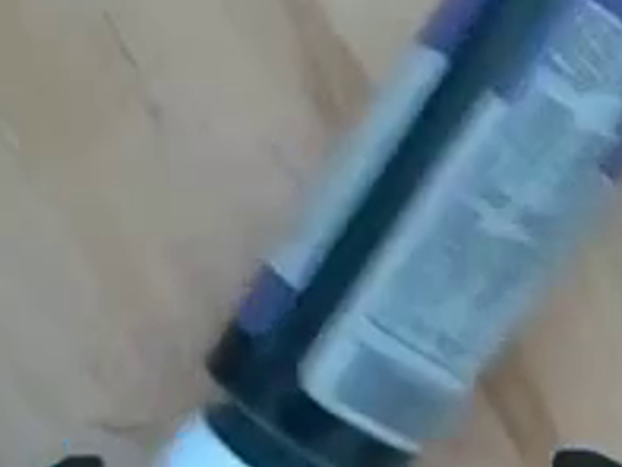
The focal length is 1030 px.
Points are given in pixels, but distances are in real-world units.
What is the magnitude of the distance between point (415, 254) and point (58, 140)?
0.070 meters

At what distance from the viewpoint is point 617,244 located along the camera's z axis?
155mm

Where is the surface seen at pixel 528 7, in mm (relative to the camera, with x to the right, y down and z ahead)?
(25, -26, 124)

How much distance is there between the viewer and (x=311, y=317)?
130 mm

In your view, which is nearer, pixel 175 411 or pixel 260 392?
pixel 260 392

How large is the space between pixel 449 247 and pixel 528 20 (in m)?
0.028

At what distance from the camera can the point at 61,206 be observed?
0.546ft

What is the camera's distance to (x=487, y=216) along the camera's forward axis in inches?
4.99

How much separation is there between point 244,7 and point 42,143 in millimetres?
40

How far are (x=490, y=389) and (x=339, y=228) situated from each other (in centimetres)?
4.2

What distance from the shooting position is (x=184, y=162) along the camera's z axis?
0.164 metres

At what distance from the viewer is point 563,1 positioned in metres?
0.123

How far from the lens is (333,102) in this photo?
0.161 m

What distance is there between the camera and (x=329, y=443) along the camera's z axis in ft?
0.429

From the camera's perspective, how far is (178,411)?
0.535 feet

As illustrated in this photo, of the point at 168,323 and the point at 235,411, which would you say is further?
the point at 168,323

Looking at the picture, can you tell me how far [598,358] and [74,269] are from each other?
0.083 m

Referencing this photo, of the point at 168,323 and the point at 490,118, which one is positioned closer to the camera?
the point at 490,118

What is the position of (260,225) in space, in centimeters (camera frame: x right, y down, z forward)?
(-0.8, -0.1, 16.2)

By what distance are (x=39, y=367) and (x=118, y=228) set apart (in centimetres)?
2.7

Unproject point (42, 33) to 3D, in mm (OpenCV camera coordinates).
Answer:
(-44, -33, 168)
